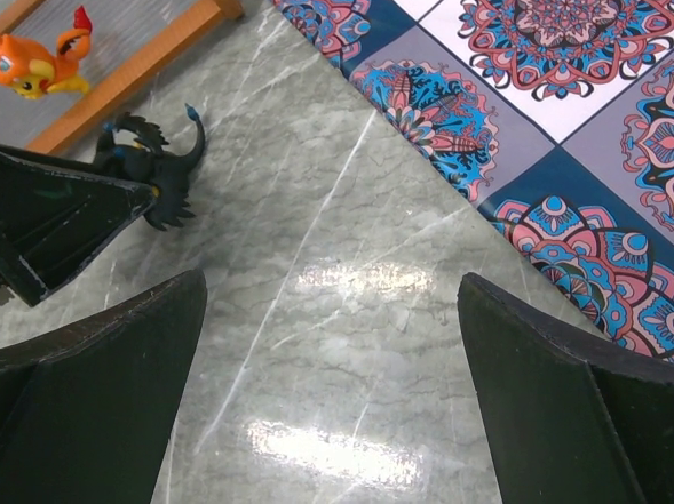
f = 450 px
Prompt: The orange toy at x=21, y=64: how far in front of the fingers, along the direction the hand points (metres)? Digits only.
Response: 0.192

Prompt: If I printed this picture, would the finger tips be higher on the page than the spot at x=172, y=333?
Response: Yes.

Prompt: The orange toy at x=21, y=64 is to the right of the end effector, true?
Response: No.

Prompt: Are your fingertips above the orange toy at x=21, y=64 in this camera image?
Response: No.

